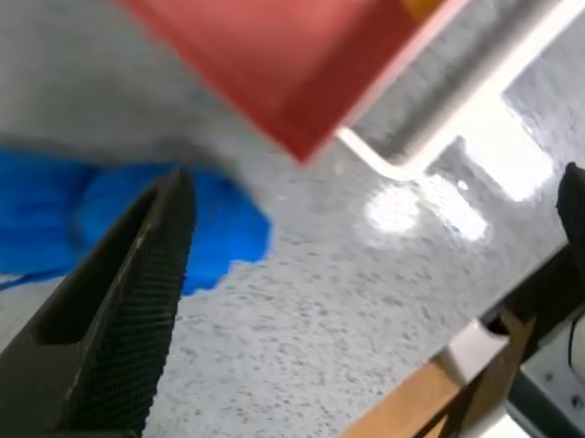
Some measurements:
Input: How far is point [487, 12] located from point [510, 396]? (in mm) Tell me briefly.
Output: approx 282 millimeters
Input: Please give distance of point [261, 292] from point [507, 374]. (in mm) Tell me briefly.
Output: approx 218 millimeters
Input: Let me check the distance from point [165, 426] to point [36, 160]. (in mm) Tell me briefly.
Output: They're about 195 millimeters apart.
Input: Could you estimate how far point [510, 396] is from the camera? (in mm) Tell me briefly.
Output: Somewhere near 366 millimeters.
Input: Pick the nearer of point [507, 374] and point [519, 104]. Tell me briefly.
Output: Point [519, 104] is in front.
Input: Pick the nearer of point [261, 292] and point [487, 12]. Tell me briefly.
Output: Point [487, 12] is nearer the lens.
